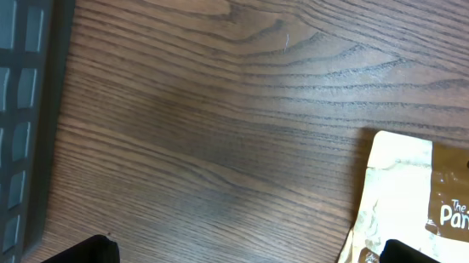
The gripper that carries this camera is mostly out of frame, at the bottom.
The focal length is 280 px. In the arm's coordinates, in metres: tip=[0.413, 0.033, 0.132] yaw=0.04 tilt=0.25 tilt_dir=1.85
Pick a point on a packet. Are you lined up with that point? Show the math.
Packet: at (438, 205)
Going straight down, the gripper lands at: (255, 159)
Offset right in the image ≈ 0.129 m
Offset up in the image ≈ -0.021 m
Image right, in the arm's axes = (cos(yaw), sin(yaw)) = (cos(0.04), sin(0.04)) = (0.999, 0.040)
Image up, in the arm's axes = (-sin(yaw), cos(yaw)) = (-0.040, 0.999)
Move = offset right · image right + offset up · image up = 0.129 · (0.999, 0.040) + (-0.021) · (-0.040, 0.999) = (0.130, -0.016) m
Target = tip + move = (0.413, 0.033) + (0.130, -0.016) = (0.543, 0.017) m
Length of the move = √(0.130² + (-0.016)²) = 0.131 m
Lined up (within 0.02 m)? 0.131 ≥ 0.02, so no
